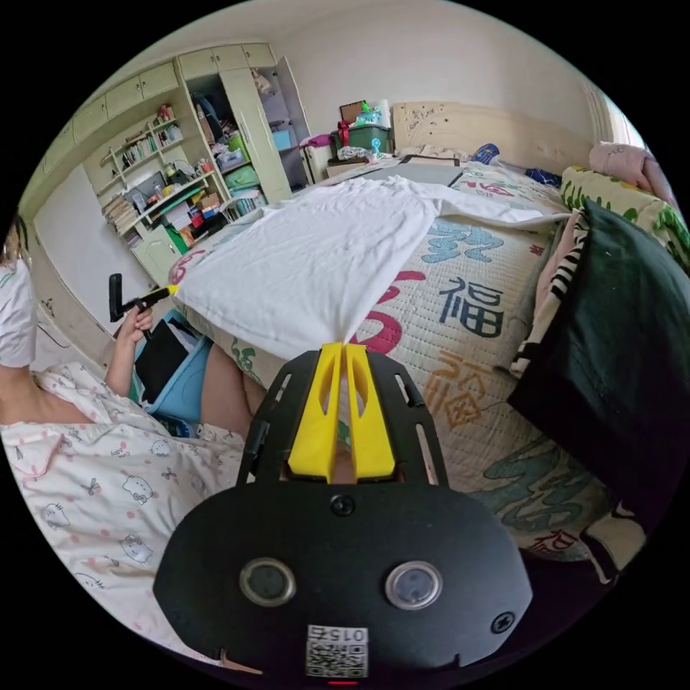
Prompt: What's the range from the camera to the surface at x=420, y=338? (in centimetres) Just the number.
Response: 46.1

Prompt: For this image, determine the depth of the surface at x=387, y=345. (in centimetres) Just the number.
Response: 47.3

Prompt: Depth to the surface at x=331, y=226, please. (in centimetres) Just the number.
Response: 85.8

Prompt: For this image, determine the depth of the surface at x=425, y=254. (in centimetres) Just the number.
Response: 65.9

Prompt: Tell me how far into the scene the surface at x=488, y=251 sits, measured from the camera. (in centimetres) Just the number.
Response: 60.2

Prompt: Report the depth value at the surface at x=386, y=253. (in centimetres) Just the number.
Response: 65.2

